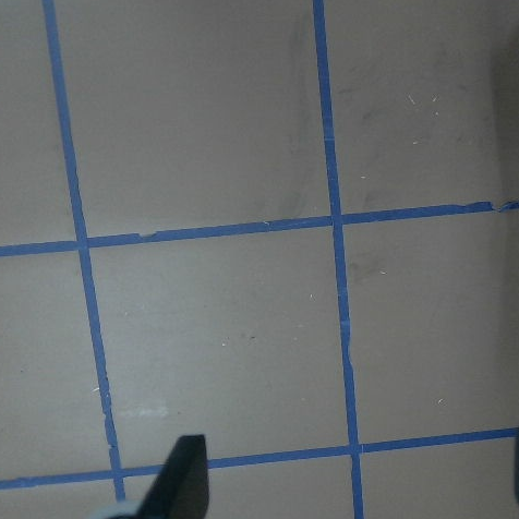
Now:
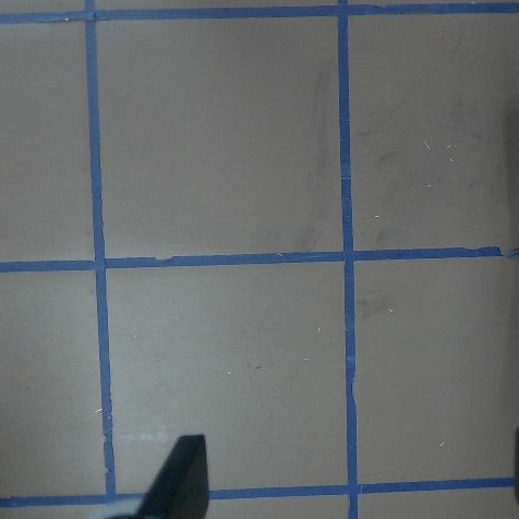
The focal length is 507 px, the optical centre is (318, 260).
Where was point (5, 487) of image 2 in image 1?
[12, 470]
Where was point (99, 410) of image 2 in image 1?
[97, 389]
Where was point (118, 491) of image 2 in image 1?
[123, 465]
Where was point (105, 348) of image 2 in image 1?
[96, 328]
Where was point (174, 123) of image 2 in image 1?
[146, 92]
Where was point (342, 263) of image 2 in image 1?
[331, 227]
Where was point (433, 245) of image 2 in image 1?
[422, 204]
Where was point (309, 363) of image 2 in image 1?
[303, 330]
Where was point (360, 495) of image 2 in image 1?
[362, 454]
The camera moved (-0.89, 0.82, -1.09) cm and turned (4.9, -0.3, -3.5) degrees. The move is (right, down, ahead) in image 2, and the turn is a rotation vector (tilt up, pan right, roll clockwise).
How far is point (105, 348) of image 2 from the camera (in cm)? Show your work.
Same point in image 1: (96, 328)
Lens distortion: small
With the camera's turn undone = (96, 328) rotated by (-4.9, 0.3, 3.5) degrees = (91, 359)
Disparity in x = 91 - 105 = -14 px
Pixels from centre = 91 - 318 = -227 px
Depth = (focal length * move right - pixels from centre * move ahead) / disparity = (507 * (-0.89) - (-227) * (-1.09)) / (-14) = (-451.23 - 247.43) / (-14) = -698.66 / (-14) = 49.9 cm
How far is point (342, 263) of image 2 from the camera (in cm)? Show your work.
Same point in image 1: (331, 227)
Lens distortion: small
With the camera's turn undone = (331, 227) rotated by (-4.9, 0.3, 3.5) degrees = (334, 271)
Disparity in x = 334 - 342 = -8 px, too small to triangulate
Depth by eye: about 50.4 cm
